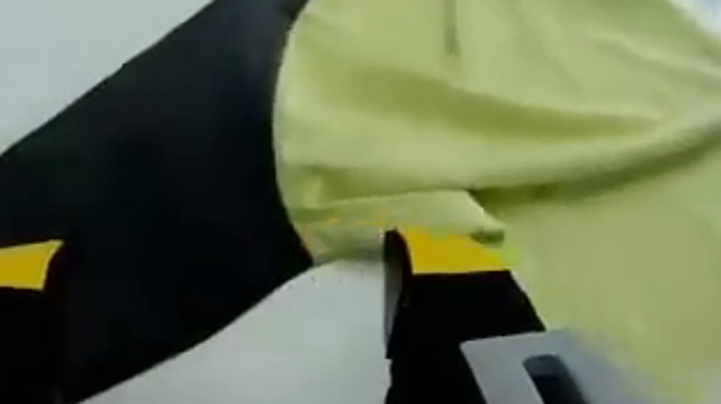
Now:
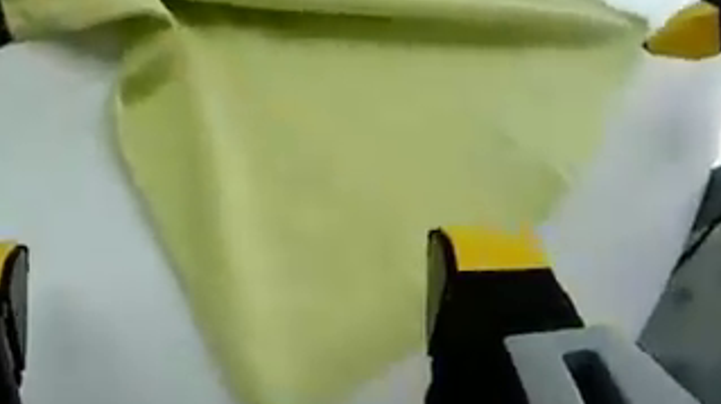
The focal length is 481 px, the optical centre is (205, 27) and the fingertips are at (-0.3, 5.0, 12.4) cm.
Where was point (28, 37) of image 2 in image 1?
[331, 258]
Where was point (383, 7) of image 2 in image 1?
[660, 149]
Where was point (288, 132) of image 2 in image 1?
[594, 302]
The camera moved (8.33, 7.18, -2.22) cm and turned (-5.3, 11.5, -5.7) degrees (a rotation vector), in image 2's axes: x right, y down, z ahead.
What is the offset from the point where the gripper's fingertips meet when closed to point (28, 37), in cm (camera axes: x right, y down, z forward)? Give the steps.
Match in image 1: (331, 258)
Lens distortion: too large to triangulate
Depth ≈ 20.0 cm
Right of the camera ≈ -7.8 cm
Down from the camera ≈ 0.4 cm
From the fingertips = (right, down, depth) - fingertips = (-7.8, 0.4, 20.0) - (-0.3, 5.0, 12.4) = (-7.5, -4.6, 7.6) cm
Is that point where the fingertips would close? no
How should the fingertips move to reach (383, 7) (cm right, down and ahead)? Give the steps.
Match in image 1: (660, 149)
Lens distortion: too large to triangulate
Depth ≈ 21.3 cm
Right of the camera ≈ 8.2 cm
Down from the camera ≈ -0.9 cm
From the fingertips = (right, down, depth) - fingertips = (8.2, -0.9, 21.3) - (-0.3, 5.0, 12.4) = (8.5, -5.9, 8.9) cm
Is that point where the fingertips would close? no
